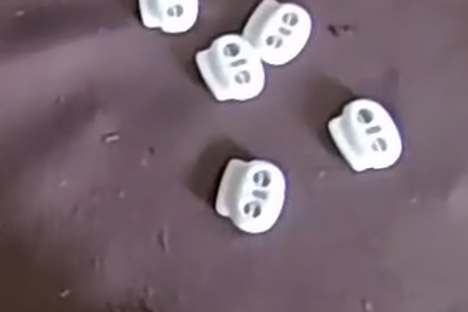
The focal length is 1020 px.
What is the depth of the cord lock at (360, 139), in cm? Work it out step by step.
Opposite edges: (348, 102), (382, 170)
Physical size ≈ 2.4 cm
Size in pixels = √((382 − 348)² + (170 − 102)²) = 76 px
Depth = focal length × physical size / size in pixels = 1020 × 2.4 / 76 = 32.2 cm
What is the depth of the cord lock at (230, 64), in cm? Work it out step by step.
Opposite edges: (215, 39), (250, 100)
Physical size ≈ 2.3 cm
Size in pixels = √((250 − 215)² + (100 − 39)²) = 70 px
Depth = focal length × physical size / size in pixels = 1020 × 2.3 / 70 = 33.5 cm
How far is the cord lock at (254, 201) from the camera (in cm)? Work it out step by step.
Opposite edges: (250, 159), (250, 234)
Physical size ≈ 2.3 cm
Size in pixels = 234 − 159 = 75 px
Depth = focal length × physical size / size in pixels = 1020 × 2.3 / 75 = 31.3 cm
